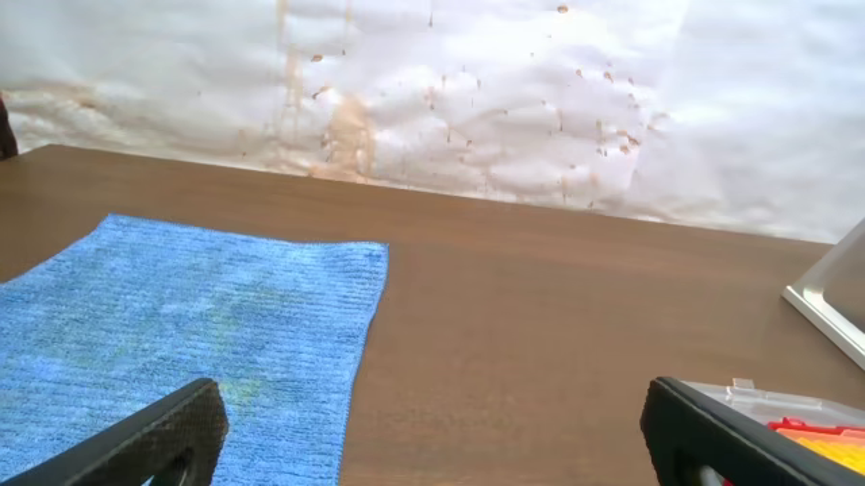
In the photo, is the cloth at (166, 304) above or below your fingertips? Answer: above
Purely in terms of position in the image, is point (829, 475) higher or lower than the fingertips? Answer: lower
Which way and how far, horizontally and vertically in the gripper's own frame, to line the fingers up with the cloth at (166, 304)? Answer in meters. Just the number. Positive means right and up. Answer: (-0.227, -0.131)
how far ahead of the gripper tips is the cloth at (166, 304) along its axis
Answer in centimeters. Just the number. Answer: 21.5
